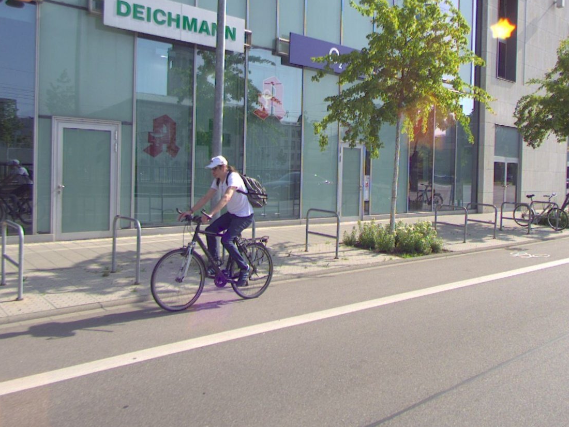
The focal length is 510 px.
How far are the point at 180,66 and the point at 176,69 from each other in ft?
0.53

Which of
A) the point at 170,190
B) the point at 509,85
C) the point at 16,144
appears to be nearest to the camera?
the point at 16,144

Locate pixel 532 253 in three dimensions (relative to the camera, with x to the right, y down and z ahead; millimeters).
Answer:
(5290, 801, 11103)

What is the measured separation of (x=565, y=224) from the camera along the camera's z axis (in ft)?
57.6

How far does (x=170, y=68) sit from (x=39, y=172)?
23.9ft

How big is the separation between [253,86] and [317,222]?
532 cm

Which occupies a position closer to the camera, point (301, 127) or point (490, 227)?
point (301, 127)

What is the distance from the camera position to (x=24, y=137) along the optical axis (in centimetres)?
970

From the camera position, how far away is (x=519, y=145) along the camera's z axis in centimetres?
2244

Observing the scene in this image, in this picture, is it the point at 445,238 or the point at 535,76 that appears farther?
the point at 535,76

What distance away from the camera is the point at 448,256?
34.6 ft

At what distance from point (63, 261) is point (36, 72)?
3.86m

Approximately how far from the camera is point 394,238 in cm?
1097

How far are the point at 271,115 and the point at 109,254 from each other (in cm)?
952

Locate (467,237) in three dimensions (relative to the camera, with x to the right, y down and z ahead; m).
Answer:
(4.67, 0.56, 13.22)

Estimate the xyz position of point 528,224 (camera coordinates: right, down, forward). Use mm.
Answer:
(7951, 344, 16867)

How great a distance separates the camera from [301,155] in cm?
1422

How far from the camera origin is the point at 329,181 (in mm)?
15140

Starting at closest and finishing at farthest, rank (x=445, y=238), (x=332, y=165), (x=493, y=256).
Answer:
(x=493, y=256) < (x=445, y=238) < (x=332, y=165)

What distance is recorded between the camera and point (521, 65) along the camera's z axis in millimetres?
21943

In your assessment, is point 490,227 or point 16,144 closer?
point 16,144

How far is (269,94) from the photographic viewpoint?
54.0 feet

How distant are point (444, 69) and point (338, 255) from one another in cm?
431
